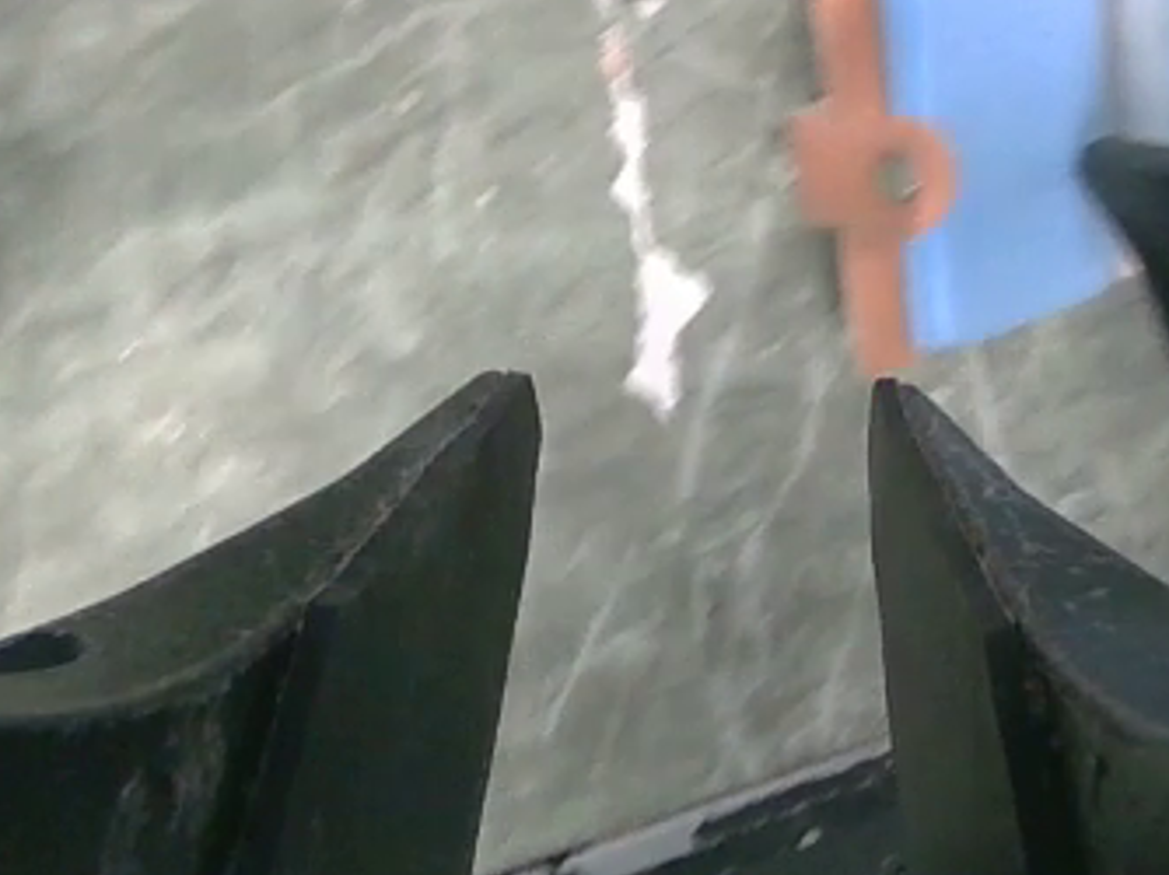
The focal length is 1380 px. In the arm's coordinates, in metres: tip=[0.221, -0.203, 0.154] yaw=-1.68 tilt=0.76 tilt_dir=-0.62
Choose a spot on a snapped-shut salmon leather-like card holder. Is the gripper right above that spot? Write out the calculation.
Snapped-shut salmon leather-like card holder: at (1013, 15)
Where the gripper would land: (478, 183)
Gap right in the picture ≈ 0.117 m
Gap up in the picture ≈ 0.031 m
Picture right, in the arm's axes = (cos(yaw), sin(yaw)) = (cos(-1.68), sin(-1.68)) = (-0.109, -0.994)
Picture up, in the arm's axes = (-sin(yaw), cos(yaw)) = (0.994, -0.109)
Move = gap right × picture right + gap up × picture up = 0.117 × (-0.109, -0.994) + 0.031 × (0.994, -0.109) = (0.018, -0.120) m
Goal = tip + move = (0.221, -0.203) + (0.018, -0.120) = (0.239, -0.323) m
Length of the move = √(0.018² + (-0.120)²) = 0.121 m
Lined up (within 0.02 m)? 0.121 ≥ 0.02, so no
